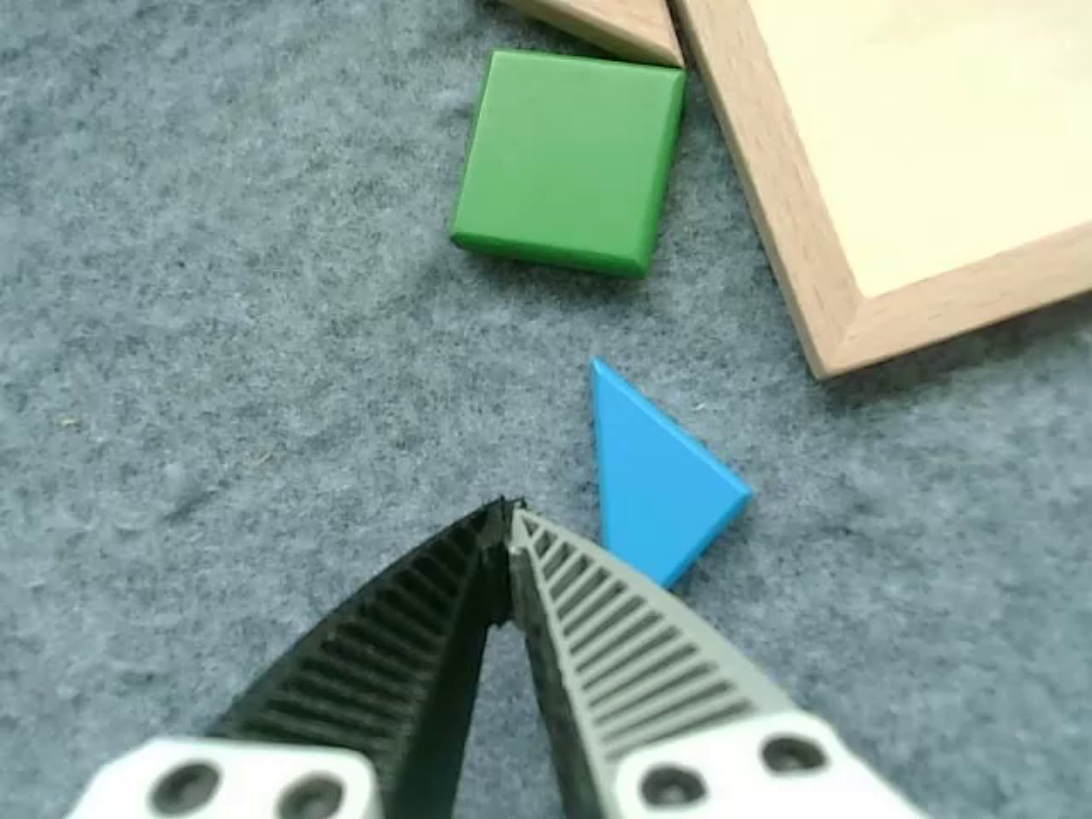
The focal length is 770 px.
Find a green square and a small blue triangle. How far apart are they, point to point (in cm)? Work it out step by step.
Green square: pixel (574, 132), depth: about 13.3 cm
Small blue triangle: pixel (669, 495), depth: about 12.5 cm
Offset across the image: about 6.3 cm
Depth offset = 13.3 - 12.5 = 0.8 cm
Total distance = sqrt(offset across the image^2 + depth offset^2) = sqrt(6.3^2 + 0.8^2) = 6.4 cm
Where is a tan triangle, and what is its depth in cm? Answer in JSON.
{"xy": [635, 29], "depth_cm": 13.2}
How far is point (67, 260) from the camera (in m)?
0.158
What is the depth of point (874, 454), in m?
0.130
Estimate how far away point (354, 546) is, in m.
0.144
